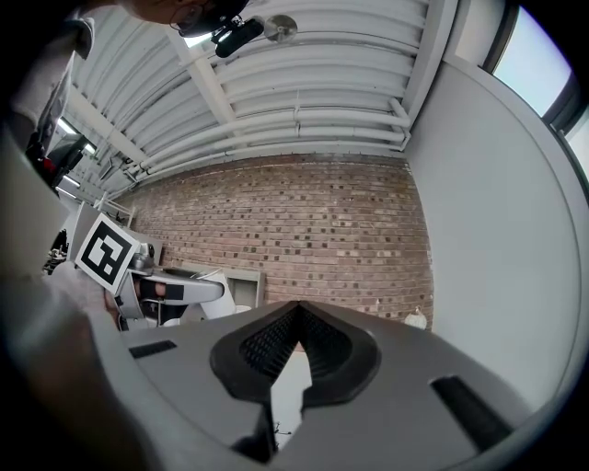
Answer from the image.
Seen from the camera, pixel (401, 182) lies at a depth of 111.8 cm.
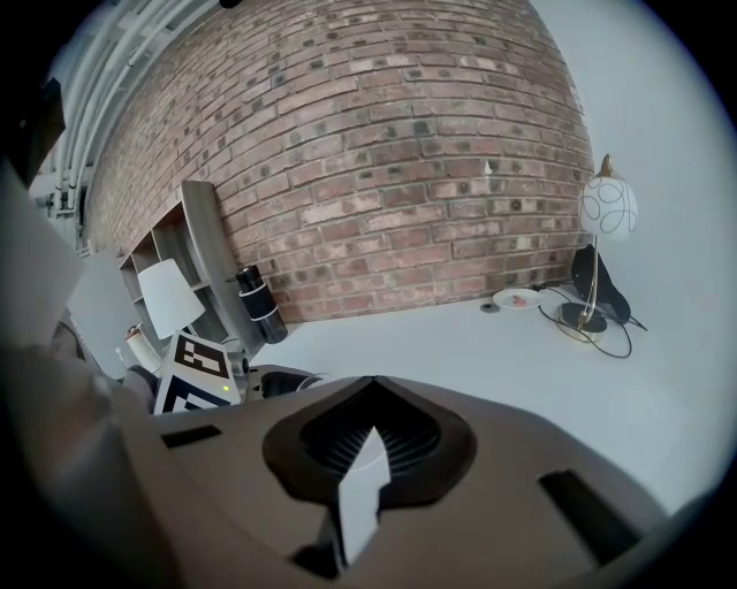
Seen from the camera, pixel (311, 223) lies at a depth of 46.8 cm.
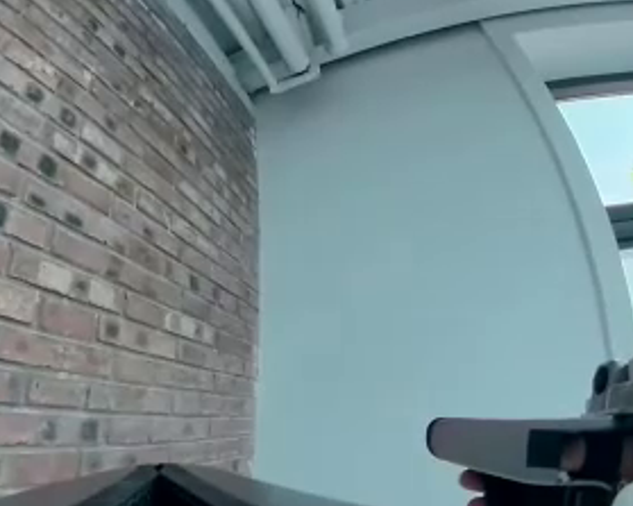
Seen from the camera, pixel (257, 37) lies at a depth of 140.6 cm.
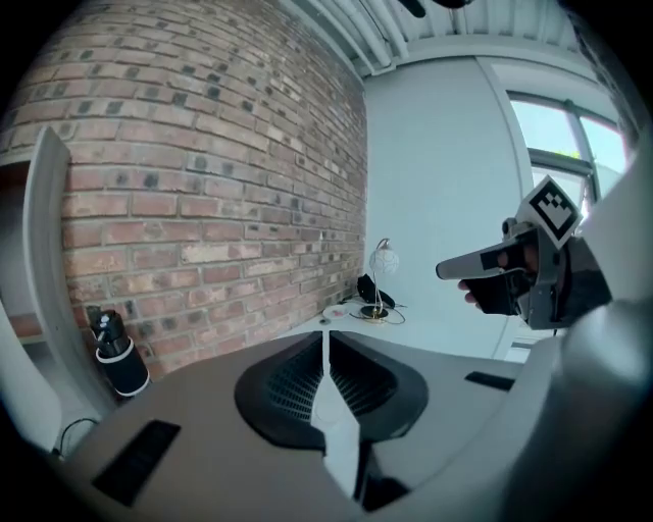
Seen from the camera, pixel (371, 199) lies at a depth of 107.0 cm.
